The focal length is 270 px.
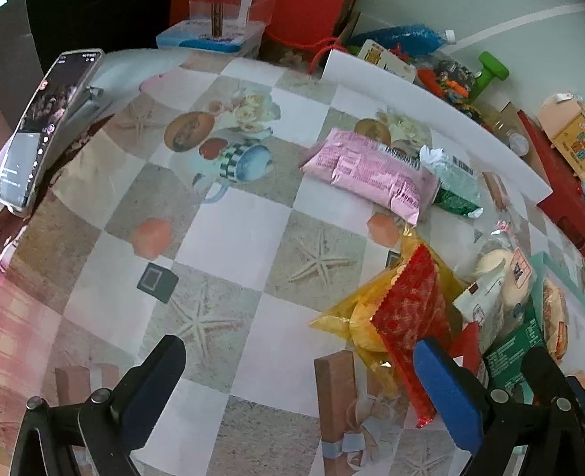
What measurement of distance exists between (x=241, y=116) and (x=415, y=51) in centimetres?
42.3

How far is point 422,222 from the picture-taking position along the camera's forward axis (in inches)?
8.84

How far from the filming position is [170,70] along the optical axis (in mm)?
240

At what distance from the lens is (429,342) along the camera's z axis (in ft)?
0.31

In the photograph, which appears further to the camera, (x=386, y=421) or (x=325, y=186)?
(x=325, y=186)

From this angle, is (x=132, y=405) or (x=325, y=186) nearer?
(x=132, y=405)

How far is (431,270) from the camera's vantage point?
0.14m

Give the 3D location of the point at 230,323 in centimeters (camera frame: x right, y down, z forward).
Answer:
(-3.8, 5.1, 15.6)

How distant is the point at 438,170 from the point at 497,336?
158mm

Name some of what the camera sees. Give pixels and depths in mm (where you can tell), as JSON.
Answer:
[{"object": "yellow pack", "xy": [357, 319], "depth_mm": 146}, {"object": "phone", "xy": [40, 129]}, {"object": "clear container", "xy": [228, 18]}]

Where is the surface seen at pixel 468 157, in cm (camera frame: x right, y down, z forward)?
(22.1, -10.7, 28.3)

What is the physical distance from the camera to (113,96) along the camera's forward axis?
0.22 metres

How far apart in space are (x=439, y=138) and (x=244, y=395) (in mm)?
333

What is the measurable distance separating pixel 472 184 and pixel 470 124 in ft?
0.41

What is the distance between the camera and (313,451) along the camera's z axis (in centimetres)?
12.9

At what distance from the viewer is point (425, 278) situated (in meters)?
0.13

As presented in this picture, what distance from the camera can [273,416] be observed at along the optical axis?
5.36 inches

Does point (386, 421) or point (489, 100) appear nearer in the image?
point (386, 421)
